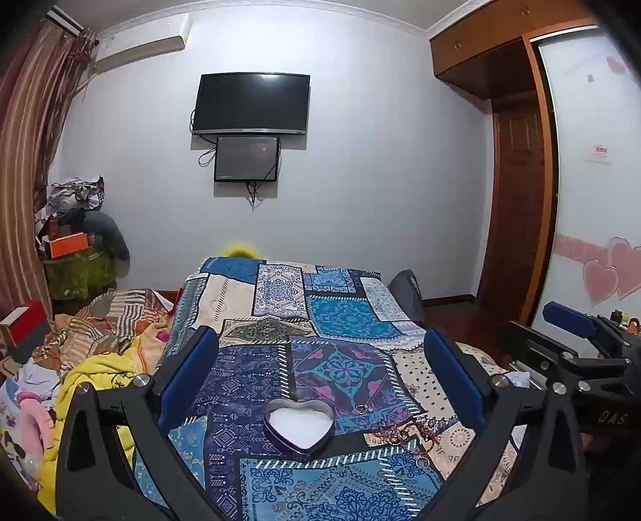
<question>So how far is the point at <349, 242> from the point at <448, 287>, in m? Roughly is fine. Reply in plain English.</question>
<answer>~1.1 m</answer>
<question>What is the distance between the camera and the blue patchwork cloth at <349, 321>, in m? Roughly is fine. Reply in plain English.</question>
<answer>0.7 m or so.</answer>
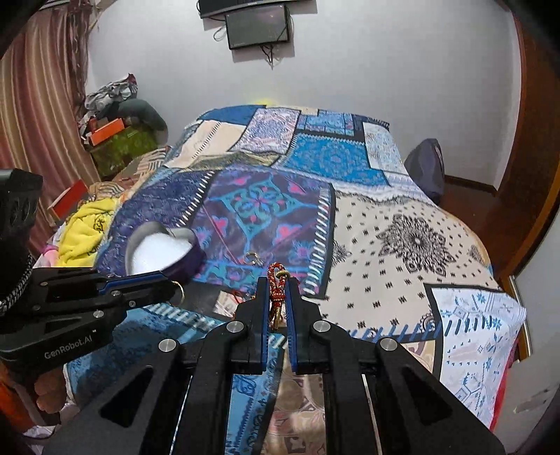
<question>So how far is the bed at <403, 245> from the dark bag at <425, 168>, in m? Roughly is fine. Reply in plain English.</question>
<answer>~1.3 m</answer>
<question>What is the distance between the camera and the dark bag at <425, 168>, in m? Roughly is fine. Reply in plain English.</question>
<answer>1.1 m or so.</answer>
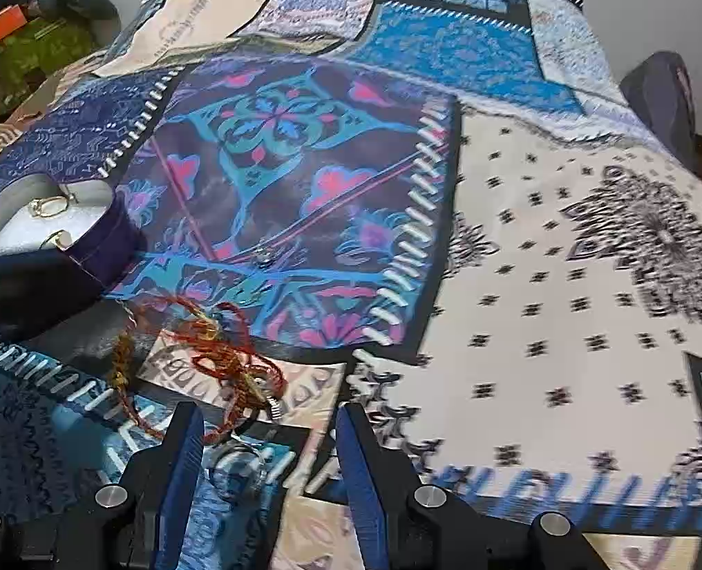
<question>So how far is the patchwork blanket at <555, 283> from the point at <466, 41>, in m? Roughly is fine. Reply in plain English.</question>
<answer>~0.5 m</answer>
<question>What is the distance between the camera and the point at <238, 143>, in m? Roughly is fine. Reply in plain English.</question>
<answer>0.2 m or so.</answer>
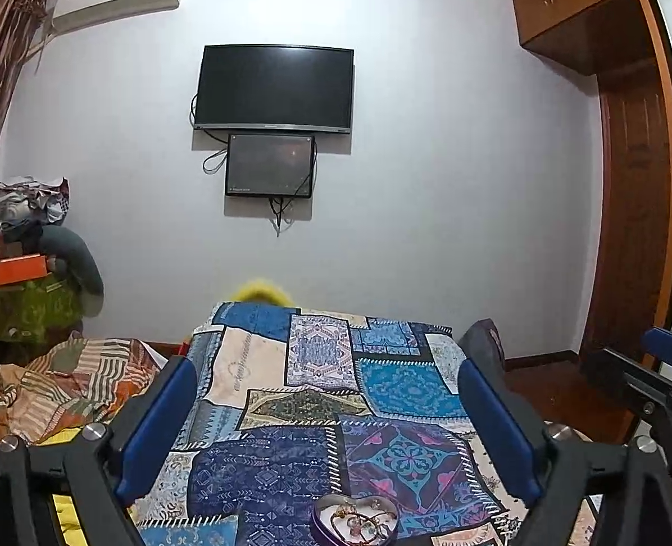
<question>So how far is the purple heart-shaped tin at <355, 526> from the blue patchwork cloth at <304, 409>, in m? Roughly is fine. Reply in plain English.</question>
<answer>~0.3 m</answer>
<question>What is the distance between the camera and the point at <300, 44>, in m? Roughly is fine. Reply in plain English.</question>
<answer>1.5 m or so.</answer>
